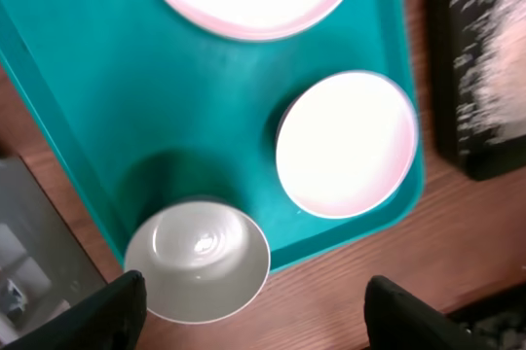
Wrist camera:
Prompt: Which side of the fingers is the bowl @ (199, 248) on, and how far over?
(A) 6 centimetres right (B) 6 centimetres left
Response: (B)

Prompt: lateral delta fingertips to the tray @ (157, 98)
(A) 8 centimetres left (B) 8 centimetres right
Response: (A)

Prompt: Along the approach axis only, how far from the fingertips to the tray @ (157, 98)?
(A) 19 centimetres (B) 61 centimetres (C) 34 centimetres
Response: (A)

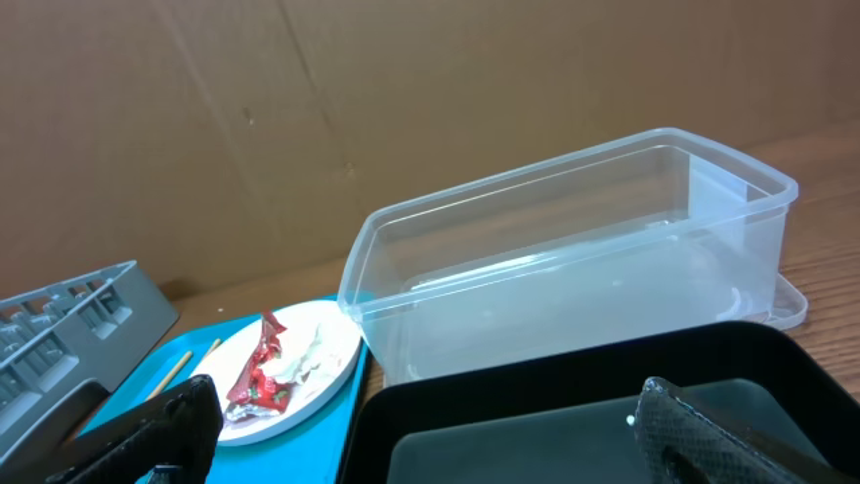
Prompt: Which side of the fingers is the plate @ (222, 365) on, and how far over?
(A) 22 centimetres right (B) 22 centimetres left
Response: (B)

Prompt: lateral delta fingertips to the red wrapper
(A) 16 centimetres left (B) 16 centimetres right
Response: (A)

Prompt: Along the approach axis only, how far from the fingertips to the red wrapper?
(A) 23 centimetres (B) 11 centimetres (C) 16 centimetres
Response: (A)

